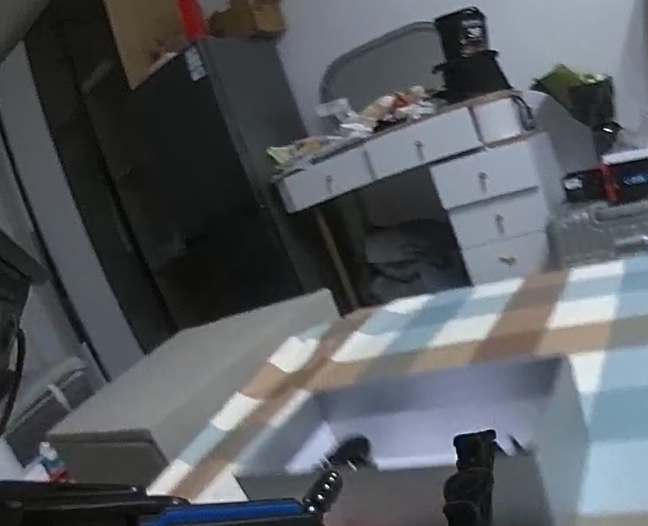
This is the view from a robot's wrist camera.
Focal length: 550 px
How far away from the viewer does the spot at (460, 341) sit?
About 0.52 m.
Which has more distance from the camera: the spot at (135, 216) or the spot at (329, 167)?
The spot at (135, 216).
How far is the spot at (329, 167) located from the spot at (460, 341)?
About 1.53 m.
